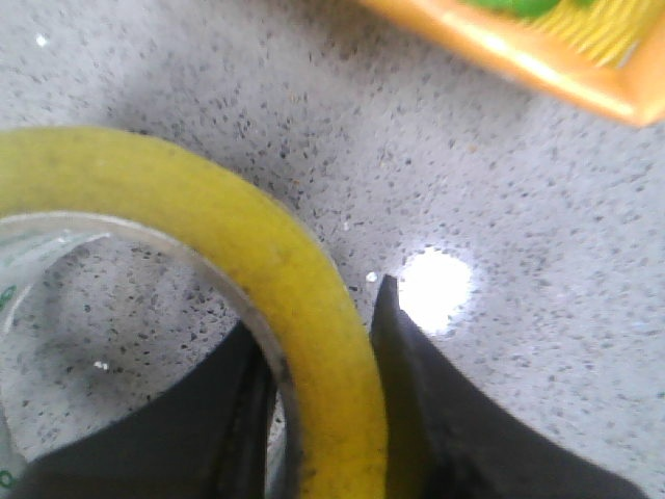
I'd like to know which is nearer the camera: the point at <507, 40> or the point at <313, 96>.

point at <507, 40>

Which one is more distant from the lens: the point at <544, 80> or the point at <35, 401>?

point at <35, 401>

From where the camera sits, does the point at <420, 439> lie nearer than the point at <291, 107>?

yep

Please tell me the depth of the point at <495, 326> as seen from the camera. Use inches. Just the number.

7.2

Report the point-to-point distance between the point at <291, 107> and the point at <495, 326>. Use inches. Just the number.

4.3

